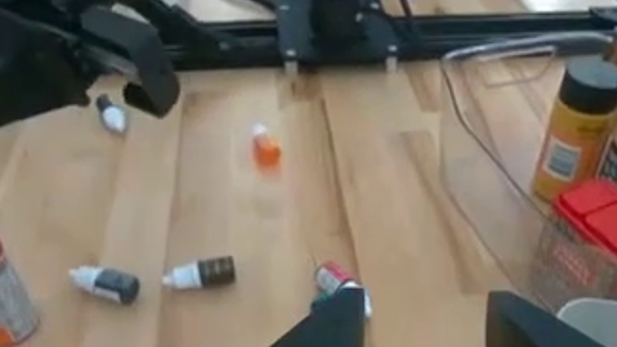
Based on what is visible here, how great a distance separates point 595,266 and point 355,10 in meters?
0.398

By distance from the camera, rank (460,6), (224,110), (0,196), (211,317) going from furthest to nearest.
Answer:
(460,6), (224,110), (0,196), (211,317)

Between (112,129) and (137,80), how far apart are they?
29.1 cm

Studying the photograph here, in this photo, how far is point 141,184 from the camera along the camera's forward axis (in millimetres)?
527

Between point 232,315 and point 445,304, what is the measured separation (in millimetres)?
145

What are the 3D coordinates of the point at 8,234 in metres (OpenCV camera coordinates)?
(-0.222, 0.046, 0.485)

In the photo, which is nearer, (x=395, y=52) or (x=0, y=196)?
(x=0, y=196)

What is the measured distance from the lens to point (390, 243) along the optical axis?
0.465 m

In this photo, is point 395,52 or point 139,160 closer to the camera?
point 139,160

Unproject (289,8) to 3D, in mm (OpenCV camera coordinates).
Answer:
(-19, -187, 719)

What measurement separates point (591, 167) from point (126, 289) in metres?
0.348

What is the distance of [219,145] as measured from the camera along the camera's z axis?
0.567 meters

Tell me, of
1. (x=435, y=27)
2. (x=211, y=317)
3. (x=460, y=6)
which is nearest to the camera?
(x=211, y=317)

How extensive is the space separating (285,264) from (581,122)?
0.242m

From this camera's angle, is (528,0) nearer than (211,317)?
No

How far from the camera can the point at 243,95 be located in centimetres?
62.9

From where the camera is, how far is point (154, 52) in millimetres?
312

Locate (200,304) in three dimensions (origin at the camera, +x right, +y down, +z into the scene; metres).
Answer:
(-0.072, 0.089, 0.426)

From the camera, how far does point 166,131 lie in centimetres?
58.5

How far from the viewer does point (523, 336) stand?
0.267ft

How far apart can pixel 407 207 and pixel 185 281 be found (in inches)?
7.18

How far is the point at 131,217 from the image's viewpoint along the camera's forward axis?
496 mm

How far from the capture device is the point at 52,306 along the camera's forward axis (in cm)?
43.0
